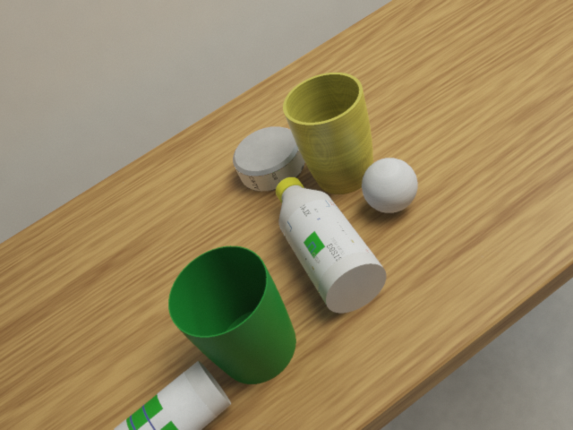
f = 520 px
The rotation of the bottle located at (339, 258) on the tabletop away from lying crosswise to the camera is 66°.
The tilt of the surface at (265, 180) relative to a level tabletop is 90°.
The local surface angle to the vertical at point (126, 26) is 0°.
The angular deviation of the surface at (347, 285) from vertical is 0°.
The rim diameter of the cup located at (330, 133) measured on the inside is 7.7cm.
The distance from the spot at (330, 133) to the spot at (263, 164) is 12.1cm.
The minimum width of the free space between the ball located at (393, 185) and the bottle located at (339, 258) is 3.1cm.
